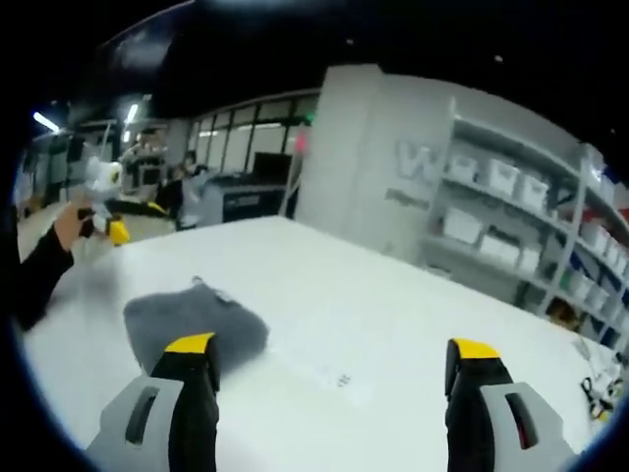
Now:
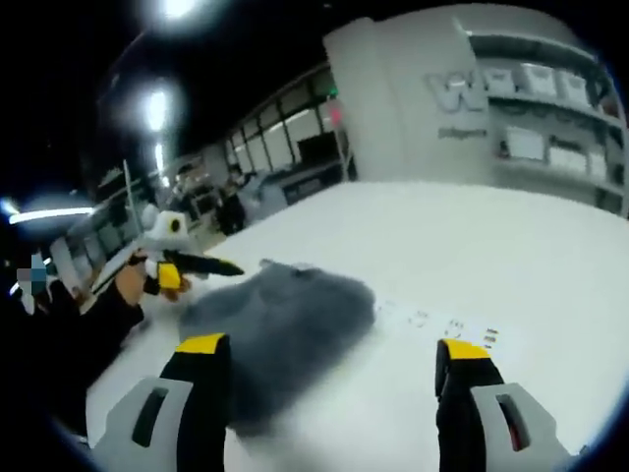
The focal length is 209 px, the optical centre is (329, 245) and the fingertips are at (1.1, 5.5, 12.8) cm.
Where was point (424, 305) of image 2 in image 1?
[306, 348]
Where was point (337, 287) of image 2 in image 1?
[247, 322]
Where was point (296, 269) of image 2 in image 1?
[220, 297]
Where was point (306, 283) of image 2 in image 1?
[225, 311]
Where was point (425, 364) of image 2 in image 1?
[292, 396]
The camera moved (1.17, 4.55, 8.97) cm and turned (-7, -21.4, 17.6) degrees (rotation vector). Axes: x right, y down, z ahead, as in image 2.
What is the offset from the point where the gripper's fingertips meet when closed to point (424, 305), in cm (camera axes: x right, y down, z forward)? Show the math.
In image 1: (306, 348)
Lens distortion: too large to triangulate
Depth ≈ 21.9 cm
Right of the camera ≈ 11.1 cm
Down from the camera ≈ 7.0 cm
From the fingertips = (right, down, depth) − fingertips = (11.1, 7.0, 21.9) − (1.1, 5.5, 12.8) = (10.0, 1.5, 9.1) cm
Between the fingers? no
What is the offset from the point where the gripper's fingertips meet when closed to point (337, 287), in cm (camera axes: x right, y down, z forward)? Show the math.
In image 1: (247, 322)
Lens distortion: too large to triangulate
Depth ≈ 20.4 cm
Right of the camera = (x − centre x) × depth ÷ focal length = (337 − 329) × 20.4 ÷ 209 = 0.8 cm
Down from the camera = (y − centre y) × depth ÷ focal length = (287 − 245) × 20.4 ÷ 209 = 4.1 cm
From the fingertips = (right, down, depth) − fingertips = (0.8, 4.1, 20.4) − (1.1, 5.5, 12.8) = (-0.3, -1.4, 7.6) cm
Between the fingers? no
